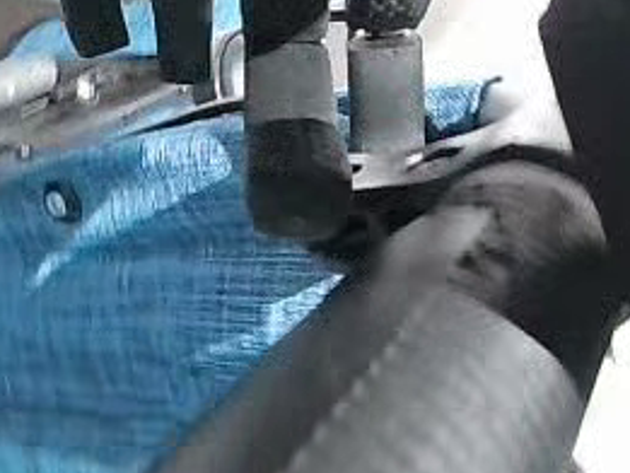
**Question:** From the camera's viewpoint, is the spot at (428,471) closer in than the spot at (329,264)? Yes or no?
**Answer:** Yes.

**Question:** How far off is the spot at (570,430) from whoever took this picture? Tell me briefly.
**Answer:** It's about 8.2 centimeters away.

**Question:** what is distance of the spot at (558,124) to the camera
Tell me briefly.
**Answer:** 10.7 centimeters.

